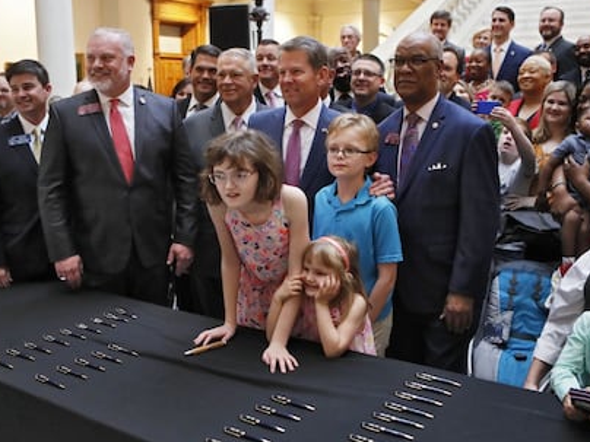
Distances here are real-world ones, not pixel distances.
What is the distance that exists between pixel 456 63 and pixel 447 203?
7.44 ft

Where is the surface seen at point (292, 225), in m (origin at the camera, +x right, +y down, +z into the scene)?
(-0.01, 0.01, 2.09)

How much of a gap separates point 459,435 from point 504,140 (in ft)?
7.78

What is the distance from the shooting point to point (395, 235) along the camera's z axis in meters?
2.32

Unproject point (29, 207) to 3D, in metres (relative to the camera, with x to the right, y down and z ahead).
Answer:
(-1.25, -0.06, 3.04)

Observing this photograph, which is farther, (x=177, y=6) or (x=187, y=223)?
(x=177, y=6)

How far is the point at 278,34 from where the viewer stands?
670 inches

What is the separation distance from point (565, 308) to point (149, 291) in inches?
71.7

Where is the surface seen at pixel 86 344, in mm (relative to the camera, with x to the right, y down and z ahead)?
(-669, 401, 2062)

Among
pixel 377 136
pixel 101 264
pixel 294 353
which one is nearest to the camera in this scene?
pixel 294 353

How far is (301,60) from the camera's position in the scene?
2.56 meters

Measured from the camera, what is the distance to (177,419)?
1560mm

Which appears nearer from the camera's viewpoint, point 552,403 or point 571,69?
point 552,403

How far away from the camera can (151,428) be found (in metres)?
1.52

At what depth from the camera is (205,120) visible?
10.9ft

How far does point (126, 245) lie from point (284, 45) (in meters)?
1.10

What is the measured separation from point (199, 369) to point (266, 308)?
18.8 inches

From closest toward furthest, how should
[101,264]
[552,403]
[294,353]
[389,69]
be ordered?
[552,403] < [294,353] < [101,264] < [389,69]

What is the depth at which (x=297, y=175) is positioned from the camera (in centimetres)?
272

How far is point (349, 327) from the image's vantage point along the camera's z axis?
1.94m

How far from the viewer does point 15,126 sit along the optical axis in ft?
10.2

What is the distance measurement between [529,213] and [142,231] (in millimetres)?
1926

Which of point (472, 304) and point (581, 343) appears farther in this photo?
point (472, 304)
